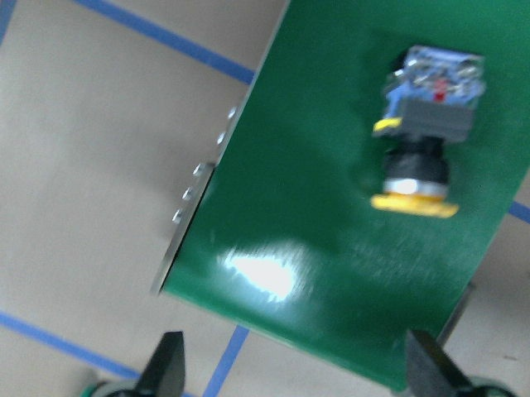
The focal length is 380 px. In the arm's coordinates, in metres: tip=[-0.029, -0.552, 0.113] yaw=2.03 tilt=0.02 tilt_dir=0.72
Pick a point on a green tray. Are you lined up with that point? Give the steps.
Green tray: pixel (287, 252)
Where the gripper would land: (289, 294)
Error right in the image ≈ -0.001 m
Error up in the image ≈ 0.023 m
Image right, in the arm's axes = (cos(yaw), sin(yaw)) = (cos(2.03), sin(2.03)) = (-0.443, 0.896)
Image up, in the arm's axes = (-sin(yaw), cos(yaw)) = (-0.896, -0.443)
Move = error right × image right + error up × image up = -0.001 × (-0.443, 0.896) + 0.023 × (-0.896, -0.443) = (-0.020, -0.011) m
Goal = tip + move = (-0.029, -0.552) + (-0.020, -0.011) = (-0.049, -0.563) m
Distance to move = √((-0.020)² + (-0.011)²) = 0.023 m
Lined up (within 0.02 m)? 0.023 ≥ 0.02, so no
